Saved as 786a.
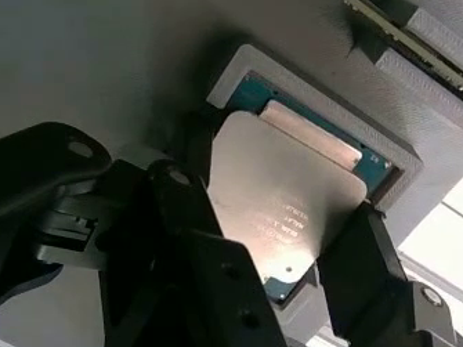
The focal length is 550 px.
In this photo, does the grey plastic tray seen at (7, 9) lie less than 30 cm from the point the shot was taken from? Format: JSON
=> {"value": true}
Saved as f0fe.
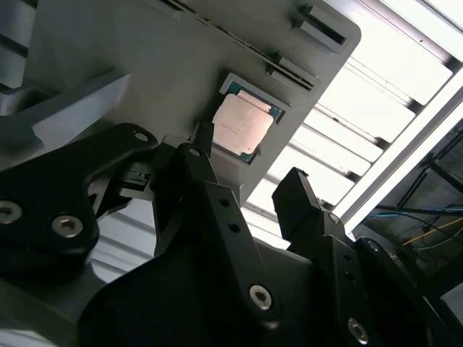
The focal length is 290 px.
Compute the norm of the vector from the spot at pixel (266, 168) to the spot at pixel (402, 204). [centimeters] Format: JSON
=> {"value_cm": 112.2}
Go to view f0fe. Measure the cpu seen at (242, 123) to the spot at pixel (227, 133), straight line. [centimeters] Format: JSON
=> {"value_cm": 1.5}
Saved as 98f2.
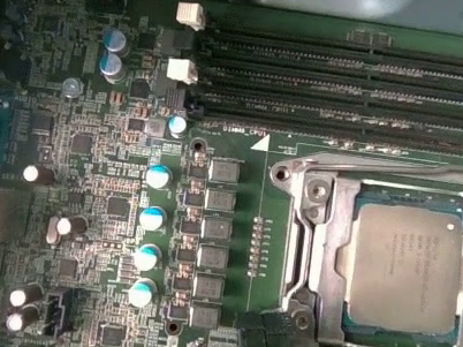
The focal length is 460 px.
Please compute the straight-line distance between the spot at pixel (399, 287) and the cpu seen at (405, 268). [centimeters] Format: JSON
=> {"value_cm": 0.7}
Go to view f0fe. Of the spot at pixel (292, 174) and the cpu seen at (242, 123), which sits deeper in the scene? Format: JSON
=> {"value": "cpu seen at (242, 123)"}
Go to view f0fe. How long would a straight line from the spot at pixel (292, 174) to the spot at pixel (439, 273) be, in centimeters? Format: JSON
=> {"value_cm": 158.4}
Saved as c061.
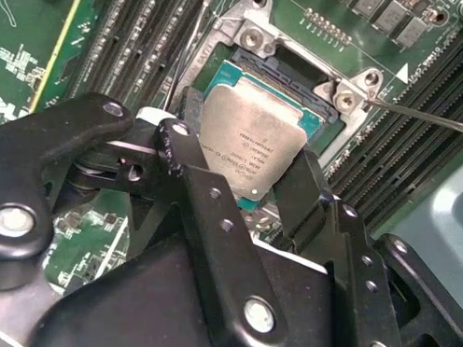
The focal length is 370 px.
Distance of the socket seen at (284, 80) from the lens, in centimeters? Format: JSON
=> {"value_cm": 15.1}
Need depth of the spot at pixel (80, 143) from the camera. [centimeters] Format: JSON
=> {"value_cm": 8.5}
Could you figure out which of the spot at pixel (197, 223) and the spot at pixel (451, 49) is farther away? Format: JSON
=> {"value": "spot at pixel (451, 49)"}
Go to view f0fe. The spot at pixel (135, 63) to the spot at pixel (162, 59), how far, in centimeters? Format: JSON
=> {"value_cm": 2.2}
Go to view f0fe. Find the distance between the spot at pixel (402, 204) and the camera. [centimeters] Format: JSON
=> {"value_cm": 115.6}
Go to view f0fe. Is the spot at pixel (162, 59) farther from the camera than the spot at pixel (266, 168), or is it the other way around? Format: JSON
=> {"value": "spot at pixel (266, 168)"}
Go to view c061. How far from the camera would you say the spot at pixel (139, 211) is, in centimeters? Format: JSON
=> {"value_cm": 10.8}
